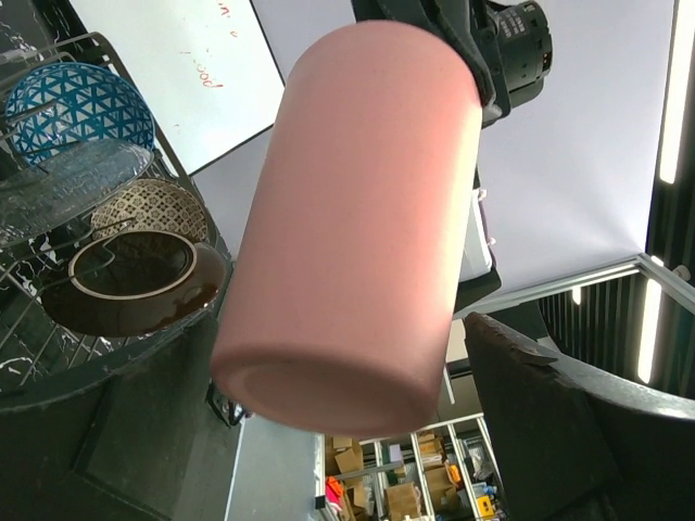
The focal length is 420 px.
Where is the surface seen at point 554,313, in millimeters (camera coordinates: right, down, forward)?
(2095, 497, 4298)

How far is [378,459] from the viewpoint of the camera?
377.1cm

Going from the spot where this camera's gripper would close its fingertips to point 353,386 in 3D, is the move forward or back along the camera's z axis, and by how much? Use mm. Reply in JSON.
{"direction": "back", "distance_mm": 41}

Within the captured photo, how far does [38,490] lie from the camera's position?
0.211ft

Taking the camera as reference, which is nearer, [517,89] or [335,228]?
[335,228]

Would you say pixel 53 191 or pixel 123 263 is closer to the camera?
pixel 53 191

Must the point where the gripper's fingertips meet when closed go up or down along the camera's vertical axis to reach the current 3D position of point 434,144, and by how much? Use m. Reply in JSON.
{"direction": "up", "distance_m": 0.057}

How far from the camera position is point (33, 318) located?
14.75 inches

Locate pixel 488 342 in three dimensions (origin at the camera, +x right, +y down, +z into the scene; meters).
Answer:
(0.042, 0.024, 0.128)

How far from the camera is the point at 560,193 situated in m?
0.944

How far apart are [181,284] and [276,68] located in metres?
0.554

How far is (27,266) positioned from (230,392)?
370mm

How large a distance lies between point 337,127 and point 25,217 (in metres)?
0.274

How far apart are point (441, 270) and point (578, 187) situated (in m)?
0.964

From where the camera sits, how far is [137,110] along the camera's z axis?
0.400 meters

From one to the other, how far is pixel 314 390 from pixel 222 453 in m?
0.598

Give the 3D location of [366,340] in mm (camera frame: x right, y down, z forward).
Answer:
(4, 18, 101)

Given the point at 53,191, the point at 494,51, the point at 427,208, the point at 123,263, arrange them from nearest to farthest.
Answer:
the point at 427,208
the point at 494,51
the point at 53,191
the point at 123,263

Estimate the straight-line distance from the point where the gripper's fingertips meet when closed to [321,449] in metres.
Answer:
1.119

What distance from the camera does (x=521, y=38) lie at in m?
0.291

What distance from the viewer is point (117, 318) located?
0.355 m

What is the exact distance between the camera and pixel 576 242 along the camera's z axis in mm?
1011

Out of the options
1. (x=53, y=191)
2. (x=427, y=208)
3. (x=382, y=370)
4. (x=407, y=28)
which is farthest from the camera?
(x=53, y=191)

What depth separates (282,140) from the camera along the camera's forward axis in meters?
0.138

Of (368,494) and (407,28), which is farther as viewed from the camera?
(368,494)

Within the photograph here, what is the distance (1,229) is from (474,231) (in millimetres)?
419

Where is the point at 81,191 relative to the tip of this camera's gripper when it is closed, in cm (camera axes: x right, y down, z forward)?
(-19.0, -7.2, 15.2)
